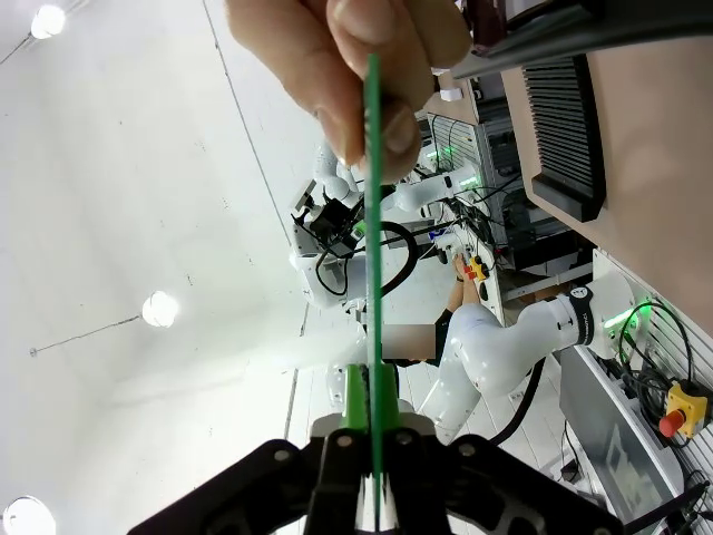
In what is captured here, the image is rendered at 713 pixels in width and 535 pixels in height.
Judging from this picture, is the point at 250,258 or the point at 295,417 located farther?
the point at 250,258

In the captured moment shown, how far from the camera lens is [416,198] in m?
1.718

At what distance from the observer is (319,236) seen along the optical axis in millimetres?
742

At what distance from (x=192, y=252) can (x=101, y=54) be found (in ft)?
9.730

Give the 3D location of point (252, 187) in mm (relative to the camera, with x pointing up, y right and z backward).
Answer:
(1129, -1382, -4972)

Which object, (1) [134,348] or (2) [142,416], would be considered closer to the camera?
(2) [142,416]

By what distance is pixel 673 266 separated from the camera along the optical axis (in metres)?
0.383

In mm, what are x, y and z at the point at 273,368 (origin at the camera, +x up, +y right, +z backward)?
(-1093, -1005, -4539)

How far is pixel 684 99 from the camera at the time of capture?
0.905 ft

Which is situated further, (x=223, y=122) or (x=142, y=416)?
(x=223, y=122)

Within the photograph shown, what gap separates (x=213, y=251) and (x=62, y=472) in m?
3.514

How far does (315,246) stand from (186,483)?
11.486 ft

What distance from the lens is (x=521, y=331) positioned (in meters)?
0.737

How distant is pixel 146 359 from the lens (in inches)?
200.02

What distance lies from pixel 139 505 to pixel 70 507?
0.980 meters

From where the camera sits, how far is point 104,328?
4790 mm

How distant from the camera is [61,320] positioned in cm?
403.3

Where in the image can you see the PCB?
[372,279]
